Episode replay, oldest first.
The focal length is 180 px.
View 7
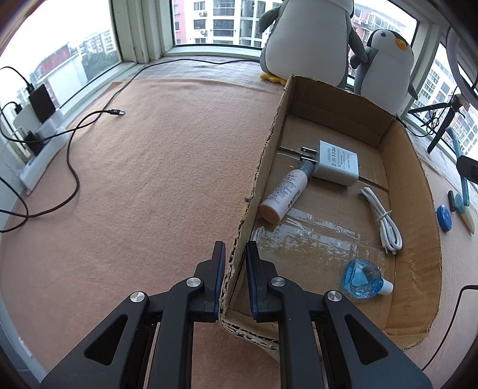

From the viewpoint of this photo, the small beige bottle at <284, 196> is 13.9 cm away.
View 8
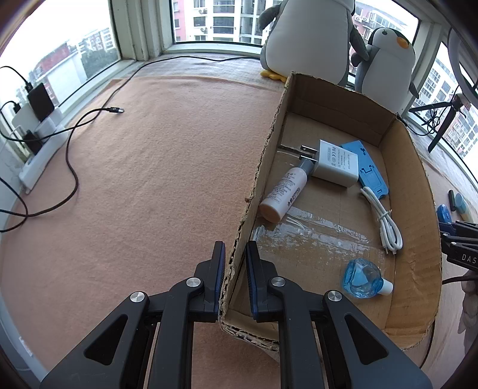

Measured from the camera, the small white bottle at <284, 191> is 13.8 cm away.
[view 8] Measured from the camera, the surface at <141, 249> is 13.6 cm away.
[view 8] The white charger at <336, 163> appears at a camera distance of 15.5 cm.
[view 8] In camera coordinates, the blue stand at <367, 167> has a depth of 17.4 cm.
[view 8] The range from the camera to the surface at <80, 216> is 14.5 cm.
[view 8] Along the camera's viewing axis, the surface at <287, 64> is 25.9 cm out.
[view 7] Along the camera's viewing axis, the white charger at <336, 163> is 15.7 cm out.
